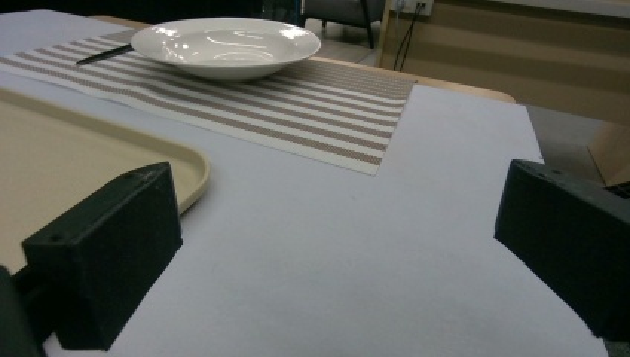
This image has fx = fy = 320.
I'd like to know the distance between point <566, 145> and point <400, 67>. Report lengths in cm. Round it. 115 centimeters
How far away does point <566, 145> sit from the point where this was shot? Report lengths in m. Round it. 1.85 meters
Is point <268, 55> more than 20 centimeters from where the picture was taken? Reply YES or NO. YES
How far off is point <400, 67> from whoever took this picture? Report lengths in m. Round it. 1.51 meters
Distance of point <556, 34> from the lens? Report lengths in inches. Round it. 49 inches
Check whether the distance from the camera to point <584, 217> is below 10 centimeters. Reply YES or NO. YES
